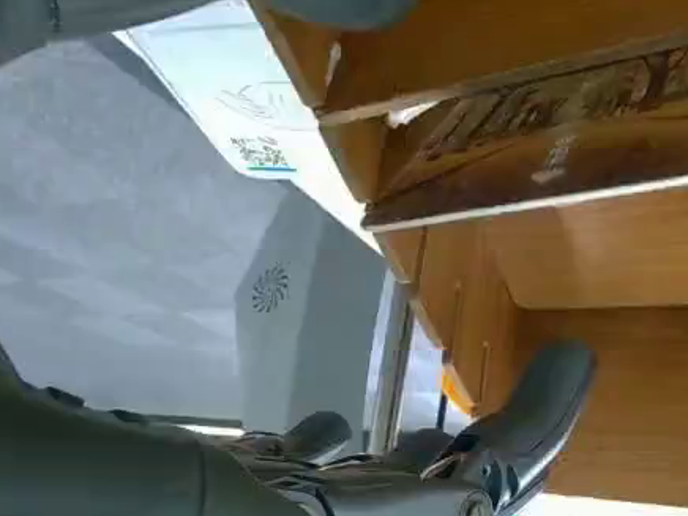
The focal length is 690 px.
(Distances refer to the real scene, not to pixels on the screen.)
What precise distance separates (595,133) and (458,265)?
0.104 meters

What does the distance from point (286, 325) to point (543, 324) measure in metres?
0.977

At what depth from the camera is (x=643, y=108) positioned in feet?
0.315

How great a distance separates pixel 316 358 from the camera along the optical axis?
1165 millimetres

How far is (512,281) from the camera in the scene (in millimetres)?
223

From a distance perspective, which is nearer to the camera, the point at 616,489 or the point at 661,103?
the point at 661,103

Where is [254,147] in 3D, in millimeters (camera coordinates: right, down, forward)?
(-34, -43, 275)

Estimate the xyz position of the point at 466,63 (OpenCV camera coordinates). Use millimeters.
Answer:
(23, -36, 129)

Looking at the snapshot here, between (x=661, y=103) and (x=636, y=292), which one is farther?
(x=636, y=292)

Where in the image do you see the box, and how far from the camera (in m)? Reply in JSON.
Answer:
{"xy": [619, 123], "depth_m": 0.095}

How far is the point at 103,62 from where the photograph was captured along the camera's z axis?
1601mm

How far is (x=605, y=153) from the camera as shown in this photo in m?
0.089

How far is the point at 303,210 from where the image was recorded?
1.289 metres

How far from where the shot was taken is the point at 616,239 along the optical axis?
7.72 inches

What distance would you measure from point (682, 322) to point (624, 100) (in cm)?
12.6

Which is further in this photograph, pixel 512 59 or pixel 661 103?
pixel 512 59

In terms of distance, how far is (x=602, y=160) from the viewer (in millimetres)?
88

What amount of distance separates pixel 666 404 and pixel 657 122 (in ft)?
0.433
